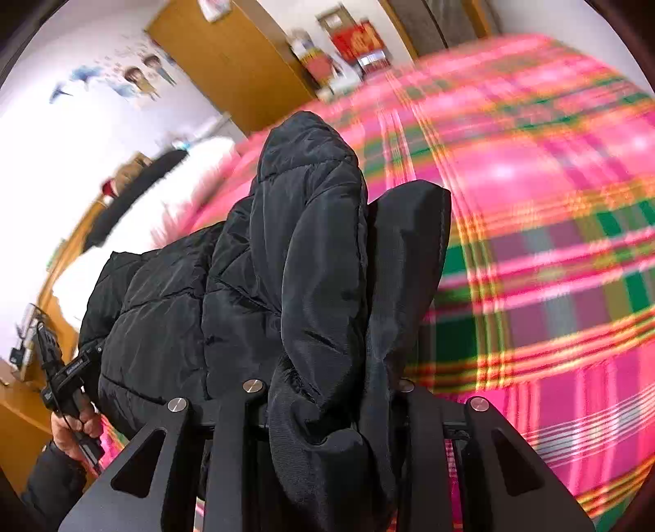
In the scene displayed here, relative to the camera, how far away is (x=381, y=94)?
0.550 m

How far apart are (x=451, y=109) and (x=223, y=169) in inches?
32.57

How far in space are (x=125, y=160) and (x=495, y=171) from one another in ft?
5.916

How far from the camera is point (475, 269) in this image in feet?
0.633

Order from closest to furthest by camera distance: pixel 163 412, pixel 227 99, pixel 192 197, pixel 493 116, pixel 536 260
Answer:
pixel 163 412 < pixel 536 260 < pixel 493 116 < pixel 192 197 < pixel 227 99

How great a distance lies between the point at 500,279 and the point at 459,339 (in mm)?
63

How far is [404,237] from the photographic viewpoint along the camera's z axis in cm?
9.1

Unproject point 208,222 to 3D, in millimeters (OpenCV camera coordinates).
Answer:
(-344, -155, 671)

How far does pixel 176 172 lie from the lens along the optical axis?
74.2cm

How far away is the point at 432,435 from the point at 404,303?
0.047 meters

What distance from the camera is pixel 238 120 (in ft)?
6.278

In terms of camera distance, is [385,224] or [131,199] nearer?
[385,224]

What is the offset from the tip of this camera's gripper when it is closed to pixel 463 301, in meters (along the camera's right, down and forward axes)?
(0.112, -0.014, 0.056)

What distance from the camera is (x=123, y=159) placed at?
3.519 feet

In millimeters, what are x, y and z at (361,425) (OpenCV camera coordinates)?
(11, 46, 67)

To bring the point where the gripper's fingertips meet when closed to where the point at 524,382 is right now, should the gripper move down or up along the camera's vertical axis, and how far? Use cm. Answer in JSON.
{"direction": "down", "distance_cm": 4.0}

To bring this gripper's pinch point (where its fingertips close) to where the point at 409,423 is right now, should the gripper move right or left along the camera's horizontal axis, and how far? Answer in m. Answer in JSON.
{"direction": "right", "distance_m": 0.023}

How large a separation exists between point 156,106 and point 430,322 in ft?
7.246

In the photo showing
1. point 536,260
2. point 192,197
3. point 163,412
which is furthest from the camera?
point 192,197

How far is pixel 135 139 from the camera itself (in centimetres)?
114.1

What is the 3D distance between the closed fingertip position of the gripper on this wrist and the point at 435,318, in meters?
0.110

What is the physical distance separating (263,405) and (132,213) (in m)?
0.872

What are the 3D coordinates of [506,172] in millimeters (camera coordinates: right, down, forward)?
(210, -119, 219)

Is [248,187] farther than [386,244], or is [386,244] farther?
[248,187]

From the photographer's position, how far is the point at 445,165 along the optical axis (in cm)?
28.1

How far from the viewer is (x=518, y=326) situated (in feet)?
0.484
